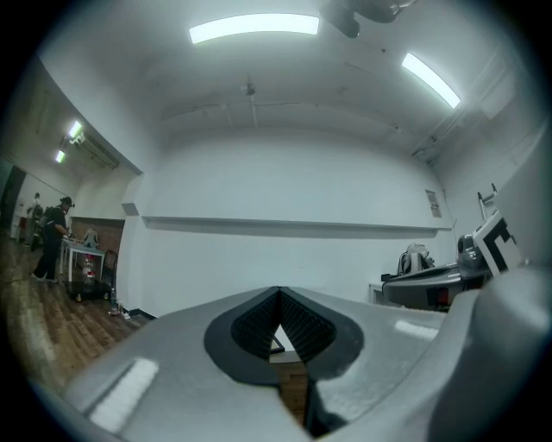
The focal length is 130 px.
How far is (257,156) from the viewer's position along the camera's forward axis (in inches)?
60.24

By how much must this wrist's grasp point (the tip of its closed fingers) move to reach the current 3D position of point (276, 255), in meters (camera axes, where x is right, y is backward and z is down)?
(-0.017, -1.229, 0.296)

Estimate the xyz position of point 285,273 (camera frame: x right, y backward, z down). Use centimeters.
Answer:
(8.8, -128.8, 53.1)

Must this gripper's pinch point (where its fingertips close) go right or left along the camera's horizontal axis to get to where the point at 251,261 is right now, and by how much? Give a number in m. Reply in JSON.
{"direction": "left", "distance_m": 0.279}

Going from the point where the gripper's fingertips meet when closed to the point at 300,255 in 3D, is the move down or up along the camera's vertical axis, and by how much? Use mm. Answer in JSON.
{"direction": "down", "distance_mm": 300}

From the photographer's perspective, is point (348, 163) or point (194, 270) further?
point (348, 163)

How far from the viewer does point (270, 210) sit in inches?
52.51

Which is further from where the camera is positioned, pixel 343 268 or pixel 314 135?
pixel 314 135

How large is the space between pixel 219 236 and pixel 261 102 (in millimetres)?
1751

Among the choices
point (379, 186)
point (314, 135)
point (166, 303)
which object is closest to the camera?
point (166, 303)

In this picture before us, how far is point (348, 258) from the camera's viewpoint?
4.373 feet

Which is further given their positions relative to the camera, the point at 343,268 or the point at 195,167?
the point at 195,167

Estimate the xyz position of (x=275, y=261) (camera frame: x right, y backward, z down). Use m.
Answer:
(-0.018, -1.322, 0.410)

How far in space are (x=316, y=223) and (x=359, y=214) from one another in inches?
20.55

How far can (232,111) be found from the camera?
1.44 metres

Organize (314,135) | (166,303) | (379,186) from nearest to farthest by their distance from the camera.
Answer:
(166,303), (379,186), (314,135)

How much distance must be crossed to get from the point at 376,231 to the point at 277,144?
1719 mm

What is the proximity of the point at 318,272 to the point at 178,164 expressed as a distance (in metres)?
2.31

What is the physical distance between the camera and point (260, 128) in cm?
169.2

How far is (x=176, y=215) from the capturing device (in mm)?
1300

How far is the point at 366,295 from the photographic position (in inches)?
47.76

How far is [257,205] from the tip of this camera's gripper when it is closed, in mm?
1273

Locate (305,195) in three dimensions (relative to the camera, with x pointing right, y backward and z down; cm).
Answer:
(31.0, -138.9, -28.8)

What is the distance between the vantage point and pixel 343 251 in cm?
135.4

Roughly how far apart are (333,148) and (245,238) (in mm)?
1665

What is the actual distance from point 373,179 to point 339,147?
2.192 feet

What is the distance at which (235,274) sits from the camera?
4.177 ft
